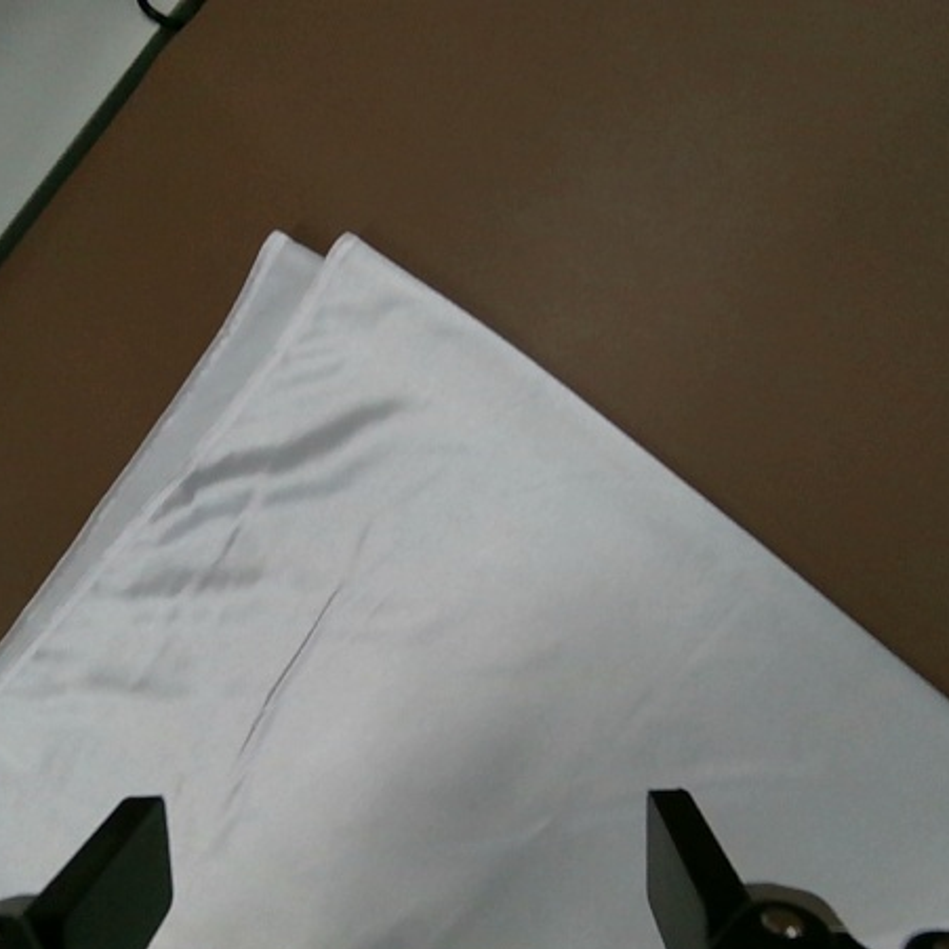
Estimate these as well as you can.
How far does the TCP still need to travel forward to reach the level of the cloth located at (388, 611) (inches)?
Around 14.5 in to go.
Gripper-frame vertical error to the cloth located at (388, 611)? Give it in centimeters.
It's 5.1 cm down.
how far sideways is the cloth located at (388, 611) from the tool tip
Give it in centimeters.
I'd say 3.7 cm left.
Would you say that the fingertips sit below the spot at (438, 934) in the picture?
No.
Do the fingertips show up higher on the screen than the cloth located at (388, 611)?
No.
